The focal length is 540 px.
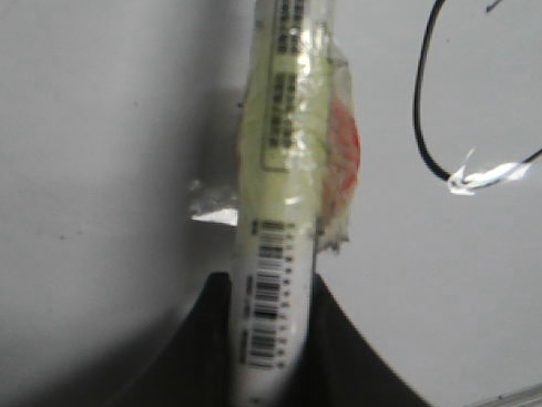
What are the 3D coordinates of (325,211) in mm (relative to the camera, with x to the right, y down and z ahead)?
(11, 2, 109)

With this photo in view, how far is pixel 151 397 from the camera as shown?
0.07m

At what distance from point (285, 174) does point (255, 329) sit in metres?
0.03

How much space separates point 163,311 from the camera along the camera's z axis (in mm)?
136

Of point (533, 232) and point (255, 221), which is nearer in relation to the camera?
point (255, 221)

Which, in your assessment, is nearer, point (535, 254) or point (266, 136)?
point (266, 136)

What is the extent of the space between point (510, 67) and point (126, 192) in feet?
0.40

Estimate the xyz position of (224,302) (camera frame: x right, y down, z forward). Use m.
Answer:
(-0.008, 0.017, 0.098)

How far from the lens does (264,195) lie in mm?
92

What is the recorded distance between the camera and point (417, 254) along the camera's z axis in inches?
6.46

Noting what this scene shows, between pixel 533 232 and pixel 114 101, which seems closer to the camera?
pixel 114 101

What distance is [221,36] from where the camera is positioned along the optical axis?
0.13m

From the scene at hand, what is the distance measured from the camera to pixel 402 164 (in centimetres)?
15.7

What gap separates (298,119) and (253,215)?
0.02m

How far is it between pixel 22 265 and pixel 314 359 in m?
0.07

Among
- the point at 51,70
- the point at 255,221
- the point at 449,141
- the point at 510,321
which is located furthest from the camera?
the point at 510,321

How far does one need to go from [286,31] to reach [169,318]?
0.08 m

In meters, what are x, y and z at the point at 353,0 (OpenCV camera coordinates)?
(0.022, -0.055, 0.144)

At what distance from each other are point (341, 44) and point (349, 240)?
0.05 meters

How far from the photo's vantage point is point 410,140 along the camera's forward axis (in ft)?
0.52

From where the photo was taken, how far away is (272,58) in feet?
0.30

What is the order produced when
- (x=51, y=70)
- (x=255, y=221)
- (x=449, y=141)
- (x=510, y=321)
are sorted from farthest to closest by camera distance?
1. (x=510, y=321)
2. (x=449, y=141)
3. (x=51, y=70)
4. (x=255, y=221)

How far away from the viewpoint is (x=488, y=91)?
166 mm
